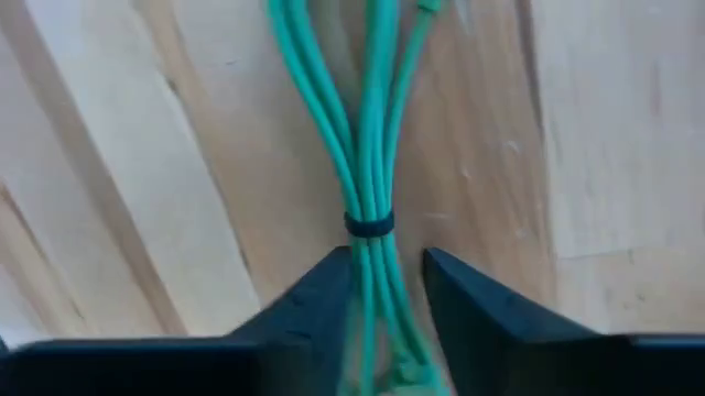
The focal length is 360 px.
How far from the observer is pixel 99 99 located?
0.104m

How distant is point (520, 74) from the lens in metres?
0.088

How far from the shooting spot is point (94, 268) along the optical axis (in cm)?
12.8

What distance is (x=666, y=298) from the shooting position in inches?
4.13

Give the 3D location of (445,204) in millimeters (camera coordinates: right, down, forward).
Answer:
(25, 2, 103)

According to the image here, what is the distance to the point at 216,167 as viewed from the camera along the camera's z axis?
104 mm

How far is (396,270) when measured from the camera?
0.097m

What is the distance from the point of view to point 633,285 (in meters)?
0.105

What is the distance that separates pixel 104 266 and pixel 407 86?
12.3 cm

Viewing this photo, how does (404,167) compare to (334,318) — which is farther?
(404,167)

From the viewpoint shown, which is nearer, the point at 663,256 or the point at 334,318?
the point at 334,318

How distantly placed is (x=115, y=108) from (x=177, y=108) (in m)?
0.021

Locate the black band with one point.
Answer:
(369, 227)

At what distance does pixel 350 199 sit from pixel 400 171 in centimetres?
1.5

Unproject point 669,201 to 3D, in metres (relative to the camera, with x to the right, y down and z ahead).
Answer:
(0.083, 0.001, 0.095)

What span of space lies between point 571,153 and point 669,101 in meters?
0.024

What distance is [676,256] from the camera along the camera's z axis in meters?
0.100
